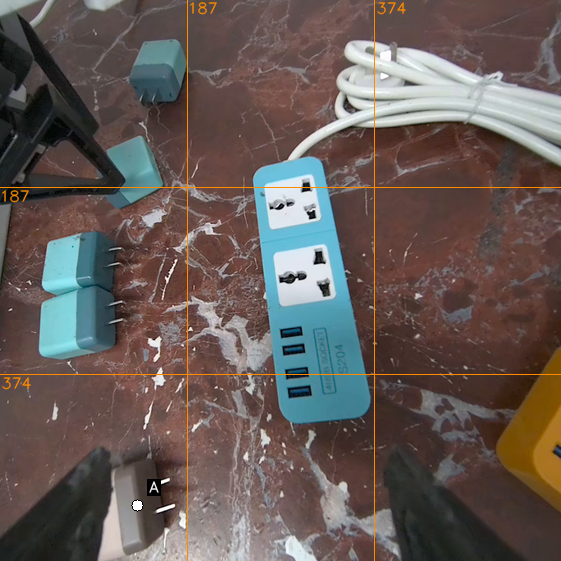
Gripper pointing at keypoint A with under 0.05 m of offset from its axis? no
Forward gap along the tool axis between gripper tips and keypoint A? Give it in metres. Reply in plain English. That'd be 0.044 m.
